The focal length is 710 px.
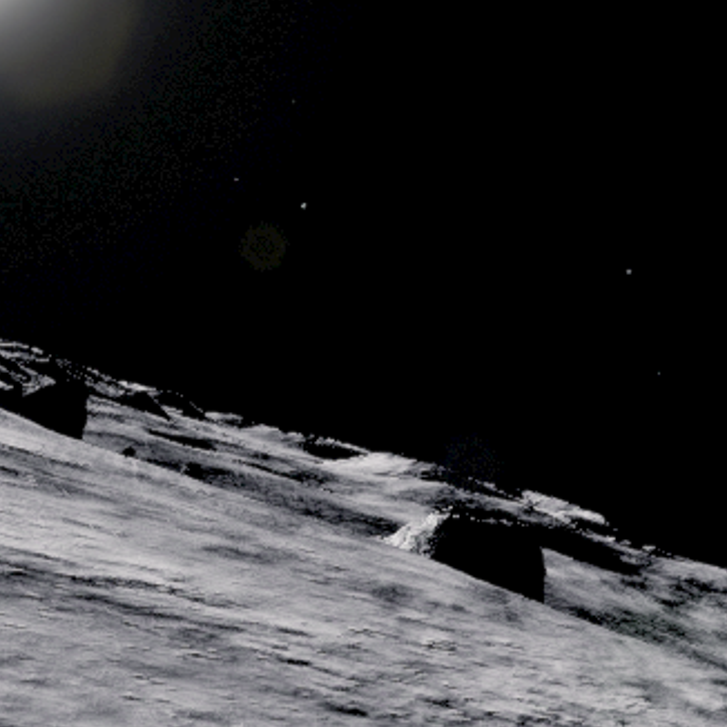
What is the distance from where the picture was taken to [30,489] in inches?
1204

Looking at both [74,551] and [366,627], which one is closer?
[74,551]

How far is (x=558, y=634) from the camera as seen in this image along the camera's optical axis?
37.6m

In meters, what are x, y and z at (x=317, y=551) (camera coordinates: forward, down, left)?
(40.57, 10.73, 2.64)

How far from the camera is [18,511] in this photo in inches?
990

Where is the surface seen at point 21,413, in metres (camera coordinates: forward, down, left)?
(74.77, 5.48, 36.17)

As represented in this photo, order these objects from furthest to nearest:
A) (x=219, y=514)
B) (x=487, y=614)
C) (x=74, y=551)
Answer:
(x=219, y=514)
(x=487, y=614)
(x=74, y=551)

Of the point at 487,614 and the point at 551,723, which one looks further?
the point at 487,614

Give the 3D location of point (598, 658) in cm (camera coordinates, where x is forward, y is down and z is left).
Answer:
(3395, 1388, -1094)

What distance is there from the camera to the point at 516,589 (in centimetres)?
5922

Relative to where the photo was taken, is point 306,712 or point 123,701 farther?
point 306,712

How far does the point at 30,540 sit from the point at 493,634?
2008cm

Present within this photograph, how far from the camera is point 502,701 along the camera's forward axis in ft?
66.2

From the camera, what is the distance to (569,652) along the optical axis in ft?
109

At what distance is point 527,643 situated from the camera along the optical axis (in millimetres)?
32252

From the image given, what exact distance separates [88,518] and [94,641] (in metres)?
15.5

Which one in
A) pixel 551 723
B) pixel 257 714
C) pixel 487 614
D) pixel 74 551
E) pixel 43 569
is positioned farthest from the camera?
pixel 487 614

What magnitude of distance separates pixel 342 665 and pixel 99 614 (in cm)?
624

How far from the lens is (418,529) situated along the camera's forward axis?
63.8 m

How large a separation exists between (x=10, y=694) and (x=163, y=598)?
9.02 metres

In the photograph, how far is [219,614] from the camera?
1960cm

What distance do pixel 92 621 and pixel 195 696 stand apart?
3.77 metres

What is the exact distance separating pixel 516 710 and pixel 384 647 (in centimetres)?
437
